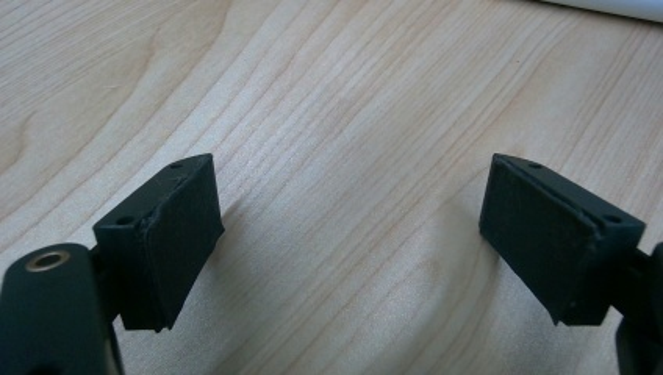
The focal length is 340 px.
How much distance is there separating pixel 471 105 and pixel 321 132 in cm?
5.5

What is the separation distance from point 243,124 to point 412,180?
59 mm

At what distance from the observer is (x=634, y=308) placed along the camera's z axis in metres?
0.054

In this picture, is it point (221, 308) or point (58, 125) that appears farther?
point (58, 125)

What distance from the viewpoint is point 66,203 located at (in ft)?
0.338

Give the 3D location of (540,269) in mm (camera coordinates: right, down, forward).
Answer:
(42, 16, 67)

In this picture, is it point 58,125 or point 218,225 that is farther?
point 58,125

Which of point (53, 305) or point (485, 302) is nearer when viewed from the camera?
point (53, 305)

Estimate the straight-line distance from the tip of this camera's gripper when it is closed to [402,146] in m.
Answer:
0.022

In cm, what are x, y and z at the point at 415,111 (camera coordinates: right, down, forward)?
(2.9, -2.7, 11.9)

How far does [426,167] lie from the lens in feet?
0.362

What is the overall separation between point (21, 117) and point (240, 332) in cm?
10.6

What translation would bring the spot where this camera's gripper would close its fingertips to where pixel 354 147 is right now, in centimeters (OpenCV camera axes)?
(0.3, -0.9, 0.5)

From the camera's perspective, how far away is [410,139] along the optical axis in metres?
0.114

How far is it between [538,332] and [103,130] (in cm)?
14.7

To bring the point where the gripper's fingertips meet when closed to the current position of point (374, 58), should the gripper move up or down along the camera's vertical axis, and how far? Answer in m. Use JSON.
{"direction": "up", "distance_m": 0.044}

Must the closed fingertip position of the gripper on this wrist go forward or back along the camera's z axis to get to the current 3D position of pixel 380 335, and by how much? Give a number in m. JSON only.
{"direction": "back", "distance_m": 0.018}

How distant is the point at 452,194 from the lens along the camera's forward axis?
107mm

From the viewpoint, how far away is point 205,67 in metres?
0.125

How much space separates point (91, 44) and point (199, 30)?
41 millimetres

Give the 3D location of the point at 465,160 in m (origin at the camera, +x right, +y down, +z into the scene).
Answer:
(0.044, -0.009, 0.112)

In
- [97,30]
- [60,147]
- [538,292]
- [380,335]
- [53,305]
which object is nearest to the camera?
[53,305]

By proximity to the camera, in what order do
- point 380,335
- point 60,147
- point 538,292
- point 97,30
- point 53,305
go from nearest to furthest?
point 53,305 < point 538,292 < point 380,335 < point 60,147 < point 97,30

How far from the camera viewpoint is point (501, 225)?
8.1 centimetres

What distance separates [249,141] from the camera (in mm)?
113

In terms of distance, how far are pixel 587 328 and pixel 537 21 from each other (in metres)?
0.118

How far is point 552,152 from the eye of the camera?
0.372 feet
